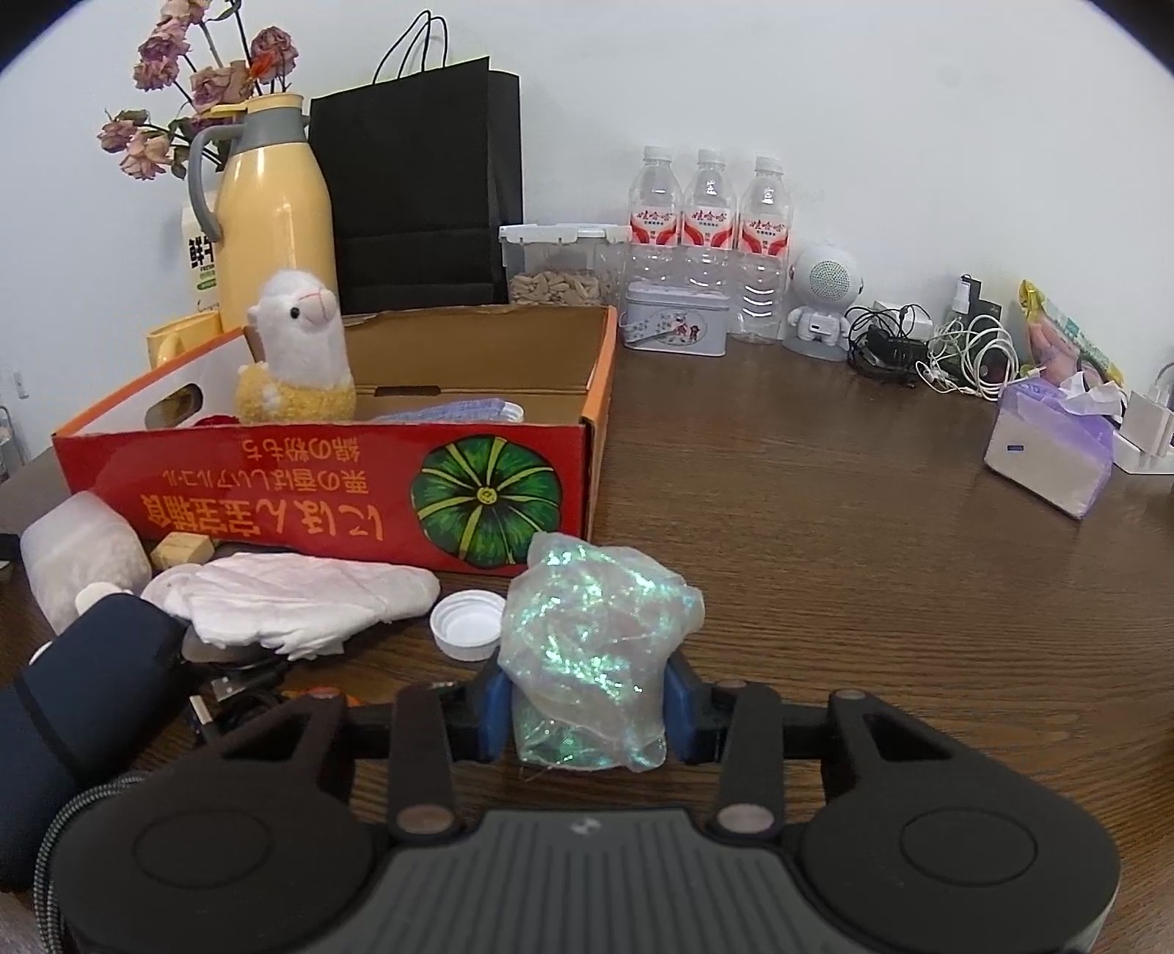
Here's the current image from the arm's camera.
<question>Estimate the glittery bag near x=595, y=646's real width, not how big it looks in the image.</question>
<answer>approx. 38 millimeters</answer>
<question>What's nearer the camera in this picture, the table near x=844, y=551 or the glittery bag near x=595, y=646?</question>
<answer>the glittery bag</answer>
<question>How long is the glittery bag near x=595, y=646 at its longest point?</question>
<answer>approx. 57 millimeters</answer>
